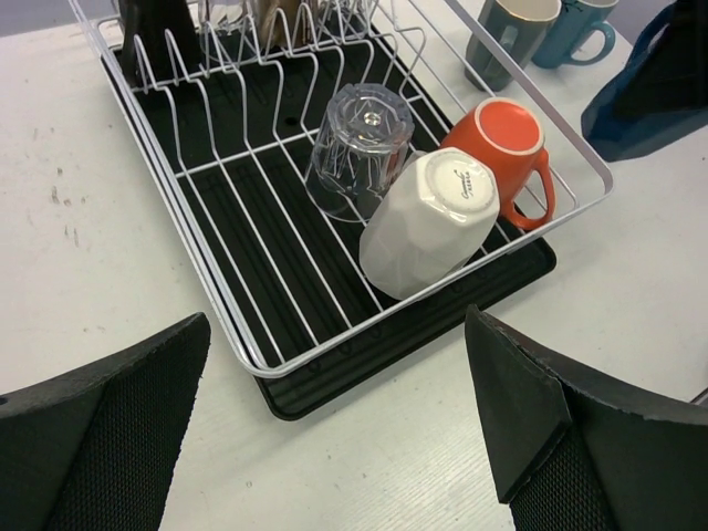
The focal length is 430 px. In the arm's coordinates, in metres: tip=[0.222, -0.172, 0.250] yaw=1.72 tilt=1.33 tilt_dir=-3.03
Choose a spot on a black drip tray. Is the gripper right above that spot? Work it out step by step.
Black drip tray: pixel (299, 393)
Going straight down, the gripper lands at: (309, 431)
Error right in the picture: about -0.010 m
Error up in the picture: about 0.024 m
Picture right, in the arm's axes = (cos(yaw), sin(yaw)) = (cos(1.72), sin(1.72)) = (-0.149, 0.989)
Picture up, in the arm's axes = (-sin(yaw), cos(yaw)) = (-0.989, -0.149)
Move = error right * picture right + error up * picture up = -0.010 * (-0.149, 0.989) + 0.024 * (-0.989, -0.149) = (-0.022, -0.013) m
New position = tip + move = (0.222, -0.172) + (-0.022, -0.013) = (0.200, -0.185) m
Distance to move = sqrt((-0.022)^2 + (-0.013)^2) = 0.026 m
Lined up (within 0.02 m)? 0.026 >= 0.02, so no
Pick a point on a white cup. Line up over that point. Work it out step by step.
White cup: pixel (436, 216)
Going straight down, the gripper lands at: (309, 431)
Error right in the picture: about 0.069 m
Error up in the picture: about 0.109 m
Picture right, in the arm's axes = (cos(yaw), sin(yaw)) = (cos(1.72), sin(1.72)) = (-0.149, 0.989)
Picture up, in the arm's axes = (-sin(yaw), cos(yaw)) = (-0.989, -0.149)
Move = error right * picture right + error up * picture up = 0.069 * (-0.149, 0.989) + 0.109 * (-0.989, -0.149) = (-0.118, 0.052) m
New position = tip + move = (0.222, -0.172) + (-0.118, 0.052) = (0.104, -0.120) m
Distance to move = sqrt((-0.118)^2 + 0.052^2) = 0.129 m
Lined up before moving (within 0.02 m)? 0.129 >= 0.02, so no
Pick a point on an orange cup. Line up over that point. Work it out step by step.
Orange cup: pixel (500, 132)
Going straight down, the gripper lands at: (309, 431)
Error right in the picture: about 0.127 m
Error up in the picture: about 0.191 m
Picture right, in the arm's axes = (cos(yaw), sin(yaw)) = (cos(1.72), sin(1.72)) = (-0.149, 0.989)
Picture up, in the arm's axes = (-sin(yaw), cos(yaw)) = (-0.989, -0.149)
Move = error right * picture right + error up * picture up = 0.127 * (-0.149, 0.989) + 0.191 * (-0.989, -0.149) = (-0.208, 0.097) m
New position = tip + move = (0.222, -0.172) + (-0.208, 0.097) = (0.014, -0.075) m
Distance to move = sqrt((-0.208)^2 + 0.097^2) = 0.230 m
Lined up before moving (within 0.02 m)? 0.230 >= 0.02, so no
